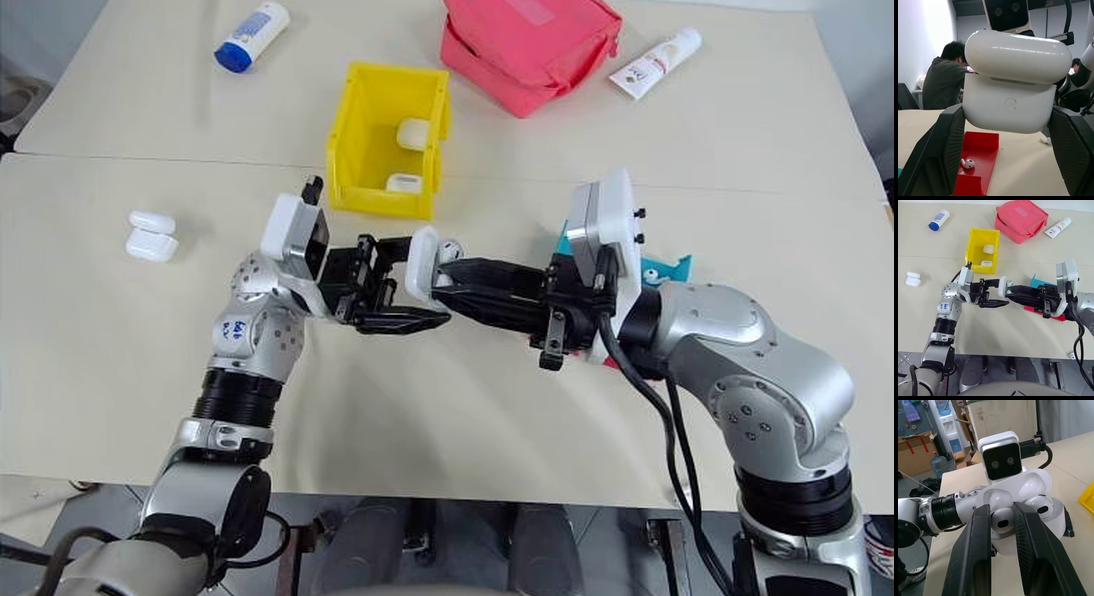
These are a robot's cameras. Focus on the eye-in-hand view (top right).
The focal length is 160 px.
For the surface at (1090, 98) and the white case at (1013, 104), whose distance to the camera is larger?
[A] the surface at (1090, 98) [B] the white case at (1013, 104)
[A]
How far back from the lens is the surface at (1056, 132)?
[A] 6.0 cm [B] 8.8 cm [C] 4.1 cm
[B]
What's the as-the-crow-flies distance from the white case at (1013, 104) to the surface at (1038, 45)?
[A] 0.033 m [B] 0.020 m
[A]
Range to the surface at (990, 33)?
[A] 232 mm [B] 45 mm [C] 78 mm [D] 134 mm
[C]
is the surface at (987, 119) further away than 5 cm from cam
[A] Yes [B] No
[A]
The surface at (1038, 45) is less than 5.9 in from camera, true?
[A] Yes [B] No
[A]
